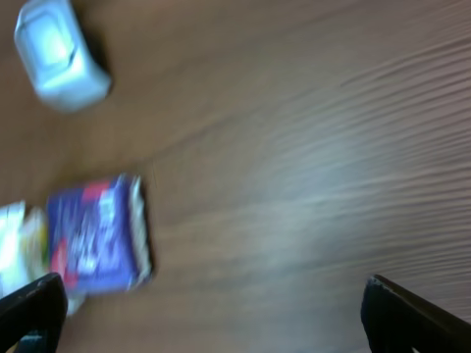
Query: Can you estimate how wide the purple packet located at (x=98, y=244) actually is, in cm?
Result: 12 cm.
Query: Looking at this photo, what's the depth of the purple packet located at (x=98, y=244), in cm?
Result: 39 cm.
